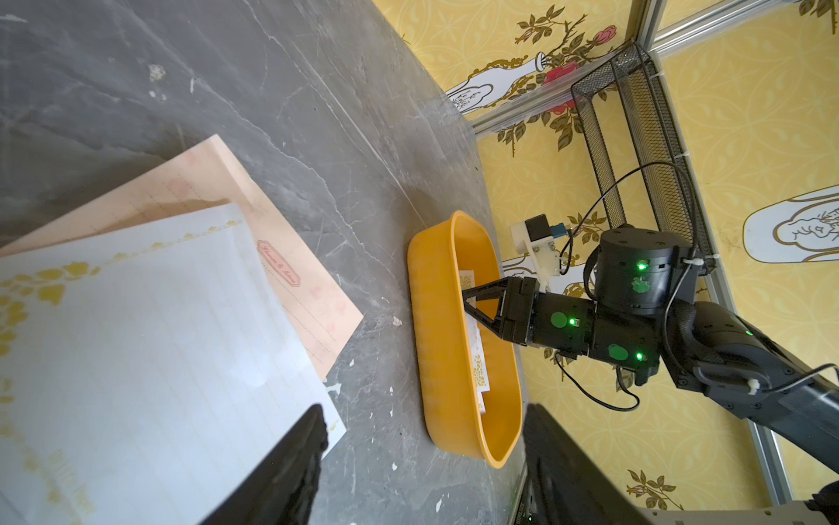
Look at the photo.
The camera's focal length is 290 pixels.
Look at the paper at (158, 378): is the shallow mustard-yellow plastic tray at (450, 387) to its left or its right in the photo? right
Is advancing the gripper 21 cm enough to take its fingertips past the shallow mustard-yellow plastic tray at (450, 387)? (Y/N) Y
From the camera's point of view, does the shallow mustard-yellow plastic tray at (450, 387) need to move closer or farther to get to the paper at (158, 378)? closer
